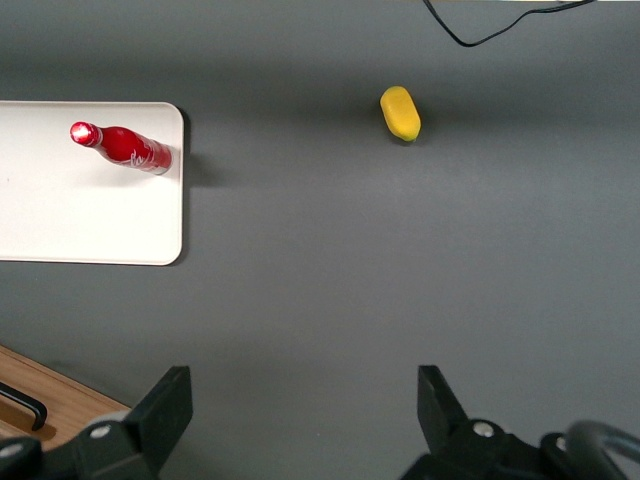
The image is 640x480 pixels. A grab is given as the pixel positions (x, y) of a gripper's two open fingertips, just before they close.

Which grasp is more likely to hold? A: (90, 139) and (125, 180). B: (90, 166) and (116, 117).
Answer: B

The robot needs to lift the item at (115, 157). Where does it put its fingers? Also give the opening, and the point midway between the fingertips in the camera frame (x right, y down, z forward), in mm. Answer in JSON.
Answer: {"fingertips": [[98, 159], [111, 123]], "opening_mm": 49, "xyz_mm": [-281, -126, 489]}

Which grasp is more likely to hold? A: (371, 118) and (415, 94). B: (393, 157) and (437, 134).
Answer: A

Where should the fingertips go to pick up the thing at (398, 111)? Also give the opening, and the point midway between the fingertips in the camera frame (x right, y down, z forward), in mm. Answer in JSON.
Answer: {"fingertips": [[374, 117], [422, 118]], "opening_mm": 76, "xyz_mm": [117, -194, 608]}

